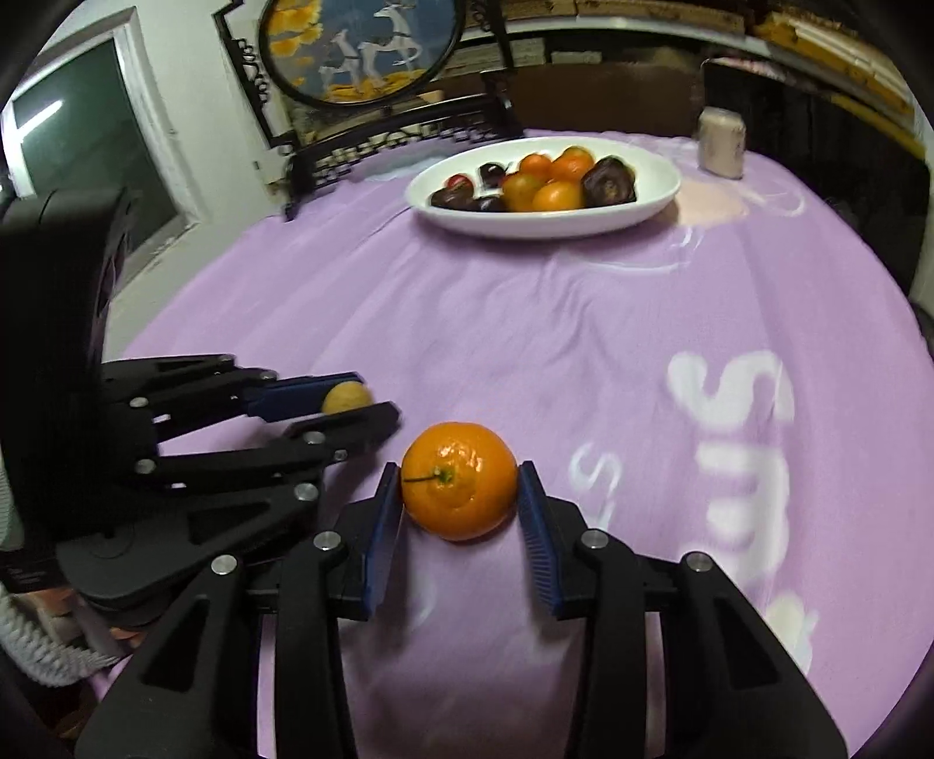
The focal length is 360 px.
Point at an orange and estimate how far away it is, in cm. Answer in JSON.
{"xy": [459, 470], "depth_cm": 10.8}
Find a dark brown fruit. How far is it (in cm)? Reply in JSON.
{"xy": [607, 183], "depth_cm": 20.7}
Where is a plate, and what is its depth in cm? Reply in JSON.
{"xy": [657, 175], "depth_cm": 26.5}
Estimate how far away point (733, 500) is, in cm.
10.6
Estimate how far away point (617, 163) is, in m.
0.246
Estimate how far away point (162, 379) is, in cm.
10.8
